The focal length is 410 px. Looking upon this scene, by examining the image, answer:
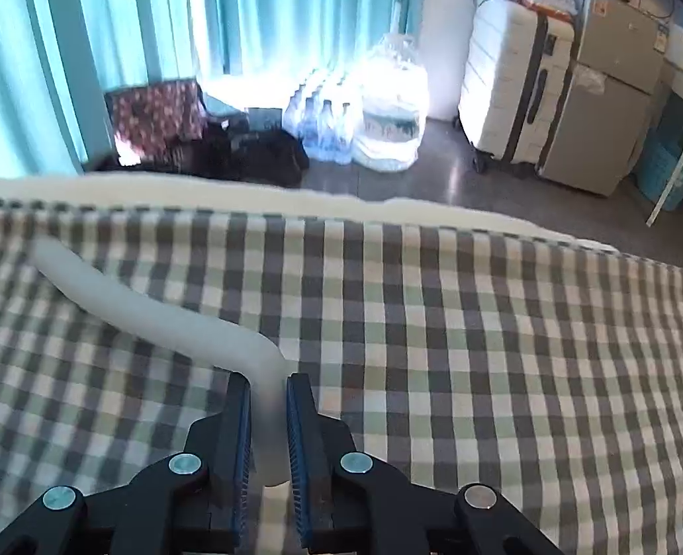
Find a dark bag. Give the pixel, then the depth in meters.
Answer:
(215, 154), 1.136 meters

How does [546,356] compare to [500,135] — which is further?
[500,135]

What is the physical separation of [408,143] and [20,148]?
1117 millimetres

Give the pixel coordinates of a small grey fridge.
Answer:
[605, 94]

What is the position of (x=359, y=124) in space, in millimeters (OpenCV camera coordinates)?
(71, -488, 1247)

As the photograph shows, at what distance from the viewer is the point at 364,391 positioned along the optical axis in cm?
15.8

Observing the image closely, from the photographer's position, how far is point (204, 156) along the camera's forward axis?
3.666 ft

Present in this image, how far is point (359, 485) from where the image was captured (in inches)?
2.87

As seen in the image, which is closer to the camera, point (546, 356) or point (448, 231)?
point (546, 356)

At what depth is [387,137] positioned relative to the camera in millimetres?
1244

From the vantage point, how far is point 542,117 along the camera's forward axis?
4.081ft

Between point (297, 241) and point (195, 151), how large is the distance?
1.060m

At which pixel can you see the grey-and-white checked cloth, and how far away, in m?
(480,326), 0.178 m

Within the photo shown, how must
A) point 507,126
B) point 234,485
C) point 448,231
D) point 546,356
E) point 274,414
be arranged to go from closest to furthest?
point 234,485, point 274,414, point 546,356, point 448,231, point 507,126

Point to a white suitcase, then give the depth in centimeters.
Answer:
(506,88), 119.2 centimeters

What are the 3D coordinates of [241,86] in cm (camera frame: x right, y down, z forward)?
(-40.3, -82.6, 158.6)

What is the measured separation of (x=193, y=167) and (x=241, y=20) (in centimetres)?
87.5

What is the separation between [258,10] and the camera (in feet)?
4.743

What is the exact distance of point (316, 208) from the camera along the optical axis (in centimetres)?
20.9

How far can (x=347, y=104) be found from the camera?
4.037ft

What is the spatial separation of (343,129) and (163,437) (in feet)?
4.079
